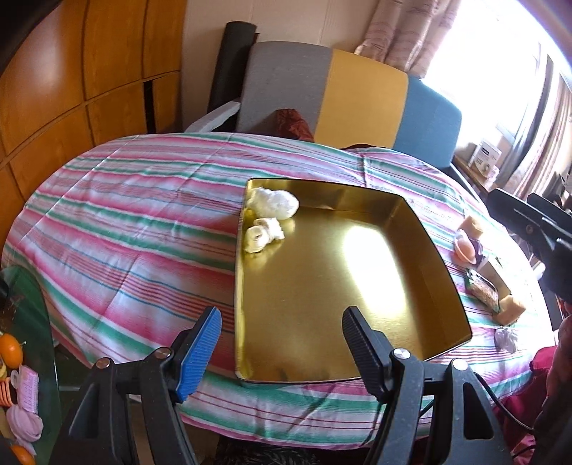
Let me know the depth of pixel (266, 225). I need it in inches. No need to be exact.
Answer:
11 inches
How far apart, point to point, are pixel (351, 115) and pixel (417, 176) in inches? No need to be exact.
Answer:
21 inches
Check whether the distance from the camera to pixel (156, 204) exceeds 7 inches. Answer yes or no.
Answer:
yes
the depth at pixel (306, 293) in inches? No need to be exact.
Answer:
10 inches
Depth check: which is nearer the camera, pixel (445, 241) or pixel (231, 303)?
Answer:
pixel (231, 303)
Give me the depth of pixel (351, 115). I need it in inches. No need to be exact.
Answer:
33 inches
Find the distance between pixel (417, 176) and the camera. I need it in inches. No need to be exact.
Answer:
19 inches
